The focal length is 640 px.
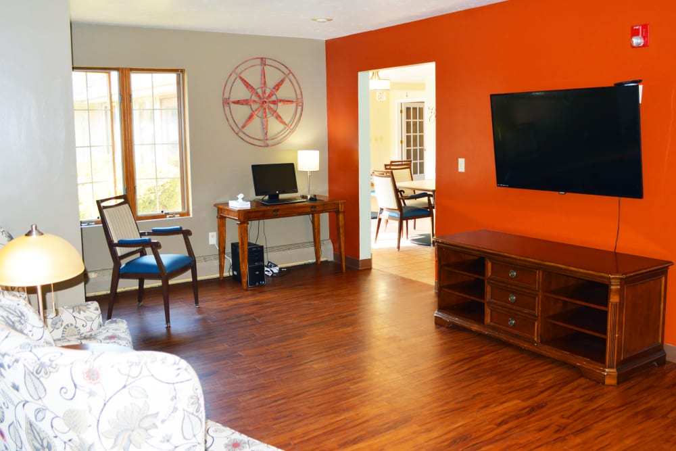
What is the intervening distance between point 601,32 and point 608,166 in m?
0.93

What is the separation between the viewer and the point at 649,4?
3.95 metres

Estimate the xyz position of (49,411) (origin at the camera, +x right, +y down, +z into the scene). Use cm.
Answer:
(-72, 47, 161)

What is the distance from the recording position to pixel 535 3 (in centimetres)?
465

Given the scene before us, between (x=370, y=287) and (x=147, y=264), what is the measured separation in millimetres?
2079

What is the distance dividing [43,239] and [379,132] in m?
10.9

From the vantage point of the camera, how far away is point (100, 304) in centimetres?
553

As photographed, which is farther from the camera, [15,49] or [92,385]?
[15,49]

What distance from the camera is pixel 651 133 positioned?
4.01m

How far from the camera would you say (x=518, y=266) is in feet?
13.6

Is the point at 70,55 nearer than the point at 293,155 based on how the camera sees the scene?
Yes

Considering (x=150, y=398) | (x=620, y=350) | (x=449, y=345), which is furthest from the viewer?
(x=449, y=345)

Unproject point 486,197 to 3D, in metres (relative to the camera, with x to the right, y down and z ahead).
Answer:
(1.21, -0.23, 5.23)

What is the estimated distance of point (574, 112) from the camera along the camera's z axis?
4.16 metres

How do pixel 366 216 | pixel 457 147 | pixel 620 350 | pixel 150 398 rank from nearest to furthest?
pixel 150 398
pixel 620 350
pixel 457 147
pixel 366 216

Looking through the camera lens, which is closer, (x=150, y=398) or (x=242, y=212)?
(x=150, y=398)

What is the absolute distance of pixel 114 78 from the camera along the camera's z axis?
5.86 m

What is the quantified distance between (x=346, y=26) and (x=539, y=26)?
77.6 inches

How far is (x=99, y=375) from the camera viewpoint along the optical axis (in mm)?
1520

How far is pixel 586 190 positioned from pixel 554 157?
33 cm

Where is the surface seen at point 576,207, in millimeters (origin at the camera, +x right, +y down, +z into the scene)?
(1672, -123, 4500)

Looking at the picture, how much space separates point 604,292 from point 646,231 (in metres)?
0.50

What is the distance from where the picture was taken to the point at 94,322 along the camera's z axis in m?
3.48
